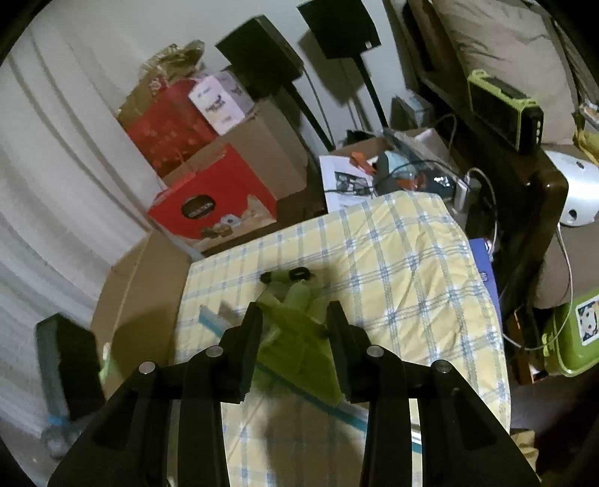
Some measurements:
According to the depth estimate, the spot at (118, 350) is 20.1 centimetres from the camera.
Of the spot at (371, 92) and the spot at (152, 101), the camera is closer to the spot at (152, 101).
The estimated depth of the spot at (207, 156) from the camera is 54.4 centimetres.
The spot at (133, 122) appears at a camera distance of 46.8 centimetres.
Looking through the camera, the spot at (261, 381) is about 19.4 centimetres away.
